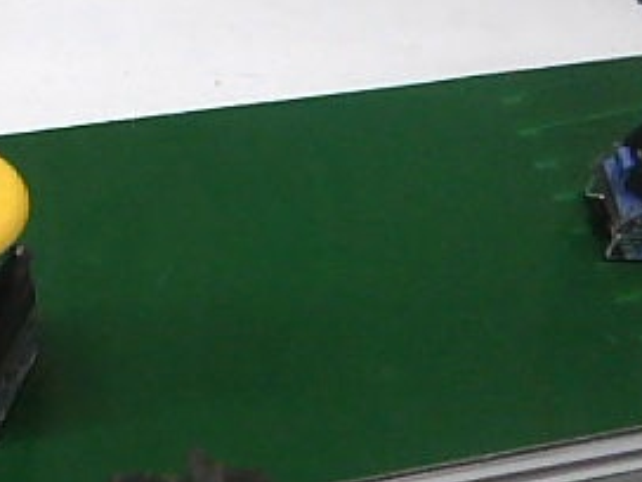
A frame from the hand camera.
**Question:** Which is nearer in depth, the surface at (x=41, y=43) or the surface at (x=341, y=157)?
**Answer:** the surface at (x=341, y=157)

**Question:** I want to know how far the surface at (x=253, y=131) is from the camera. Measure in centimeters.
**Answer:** about 38.9 cm

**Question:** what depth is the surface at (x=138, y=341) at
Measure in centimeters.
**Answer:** about 32.8 cm

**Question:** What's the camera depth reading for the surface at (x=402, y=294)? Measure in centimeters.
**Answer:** about 35.2 cm

